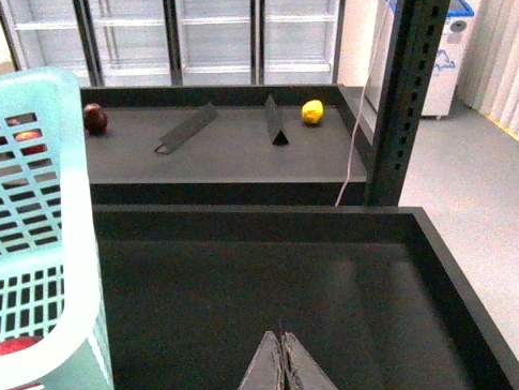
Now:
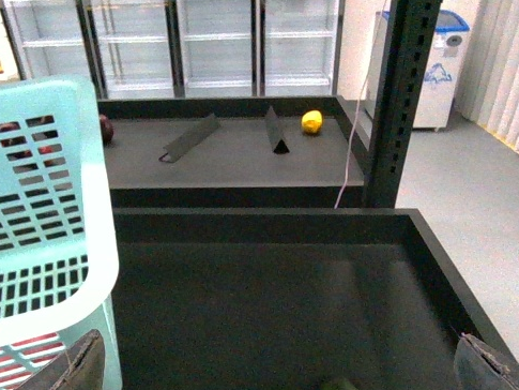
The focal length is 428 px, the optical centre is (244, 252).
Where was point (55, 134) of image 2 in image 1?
[38, 133]
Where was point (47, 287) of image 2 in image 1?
[37, 298]
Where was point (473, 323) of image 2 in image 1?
[480, 331]
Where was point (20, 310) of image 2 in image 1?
[8, 324]
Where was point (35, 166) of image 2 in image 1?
[19, 168]
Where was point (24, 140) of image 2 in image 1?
[4, 141]
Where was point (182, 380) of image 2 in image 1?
out of view
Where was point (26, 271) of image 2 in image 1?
[14, 280]
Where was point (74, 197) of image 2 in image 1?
[60, 201]
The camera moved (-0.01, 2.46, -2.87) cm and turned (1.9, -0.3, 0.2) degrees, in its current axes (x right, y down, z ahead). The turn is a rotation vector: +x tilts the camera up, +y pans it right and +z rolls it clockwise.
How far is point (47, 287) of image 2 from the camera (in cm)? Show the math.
In image 1: (37, 298)
Lens distortion: small
Without the rotation = (37, 298) rotated by (-1.9, 0.3, -0.2) degrees = (39, 313)
Shift in y = 313 − 287 = 26 px
Pixels from centre = 313 − 252 = 61 px
Depth = (focal length × move down − pixels from centre × move ahead) / shift = (428 × 2.46 − 61 × (-2.87)) / 26 = (1052.88 − (-175.07)) / 26 = 1227.95 / 26 = 47.2 cm
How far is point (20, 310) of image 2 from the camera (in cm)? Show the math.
In image 1: (8, 324)
Lens distortion: small
Without the rotation = (8, 324) rotated by (-1.9, 0.3, -0.2) degrees = (10, 339)
Shift in y = 339 − 310 = 29 px
Pixels from centre = 339 − 252 = 87 px
Depth = (focal length × move down − pixels from centre × move ahead) / shift = (428 × 2.46 − 87 × (-2.87)) / 29 = (1052.88 − (-249.69)) / 29 = 1302.57 / 29 = 44.9 cm
